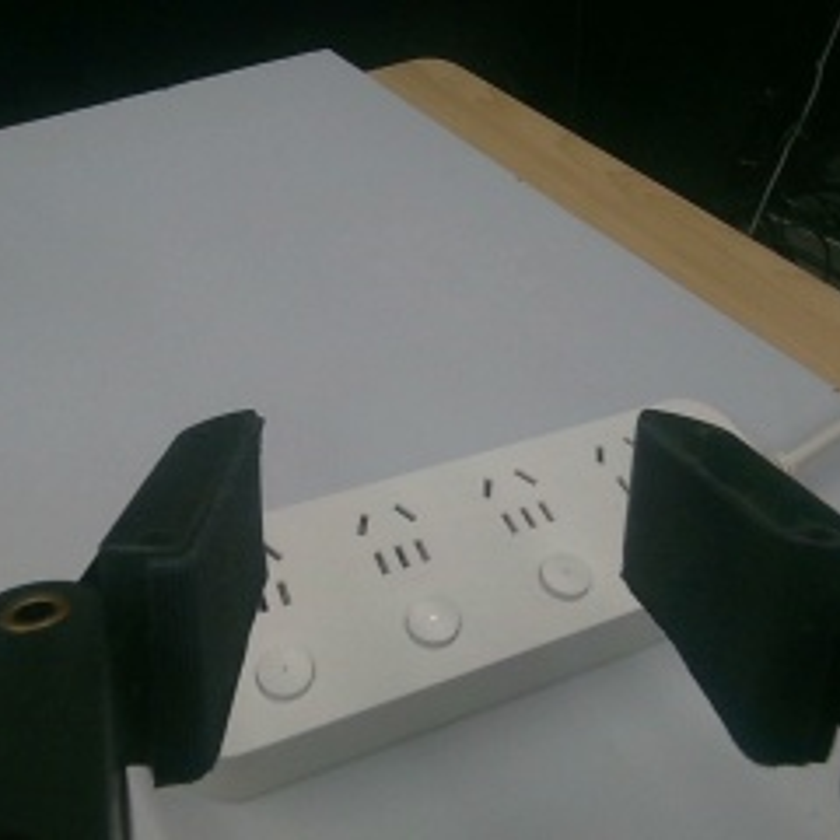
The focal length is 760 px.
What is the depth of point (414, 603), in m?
0.209
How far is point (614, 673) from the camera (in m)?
0.233
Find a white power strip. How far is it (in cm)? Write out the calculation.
Position in the image: (449, 600)
Edges: (385, 483), (451, 719)
Size in pixels = √((451 − 385)² + (719 − 483)²) = 245 px
Actual size ≈ 7.0 cm
Depth = focal length × actual size / size in pixels = 760 × 7.0 / 245 = 21.7 cm
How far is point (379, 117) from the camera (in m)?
0.473
